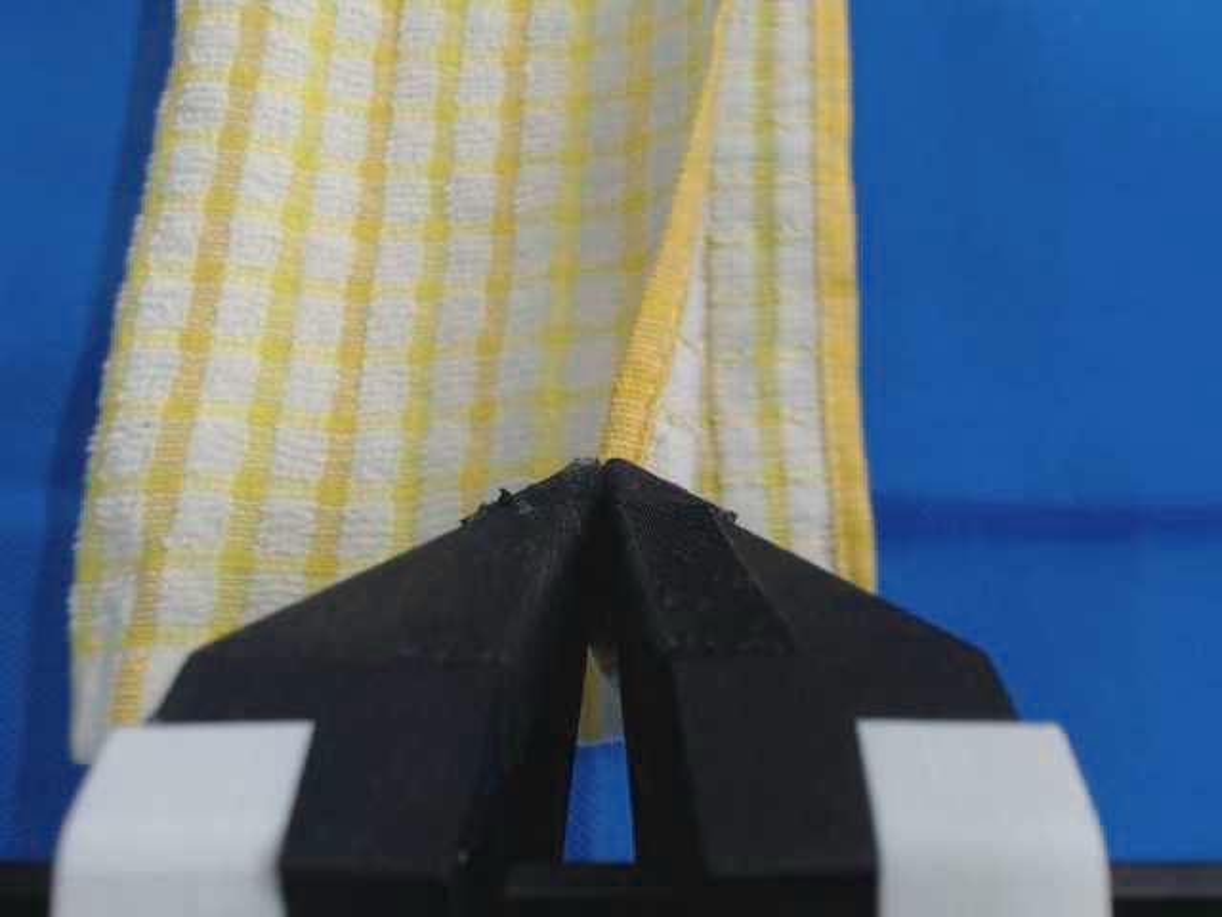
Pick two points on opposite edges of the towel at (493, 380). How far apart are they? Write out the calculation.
True size ~ 13.0 cm
Opposite edges: (105, 380), (856, 380)
Size in pixels = 856 - 105 = 751 px
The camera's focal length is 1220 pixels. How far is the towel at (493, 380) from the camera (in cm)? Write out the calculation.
Distance = focal length * true size / size in pixels = 1220 * 13.0 / 751 = 21.1 cm
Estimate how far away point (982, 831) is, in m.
0.070
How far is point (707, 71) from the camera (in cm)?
21.8
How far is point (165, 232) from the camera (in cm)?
20.2
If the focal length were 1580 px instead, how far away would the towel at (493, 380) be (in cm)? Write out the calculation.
Distance = focal length * true size / size in pixels = 1580 * 13.0 / 751 = 27.4 cm
